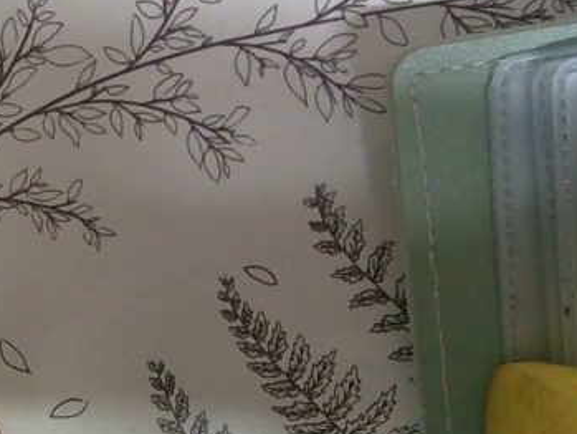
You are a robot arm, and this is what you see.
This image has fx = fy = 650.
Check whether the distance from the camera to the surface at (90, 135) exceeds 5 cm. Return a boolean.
true

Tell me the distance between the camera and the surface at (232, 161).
9.6 cm

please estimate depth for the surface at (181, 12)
9.1 cm

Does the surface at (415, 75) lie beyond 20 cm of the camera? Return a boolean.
false

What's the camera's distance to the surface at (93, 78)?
9.3 cm

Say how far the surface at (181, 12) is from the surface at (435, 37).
3.7 cm

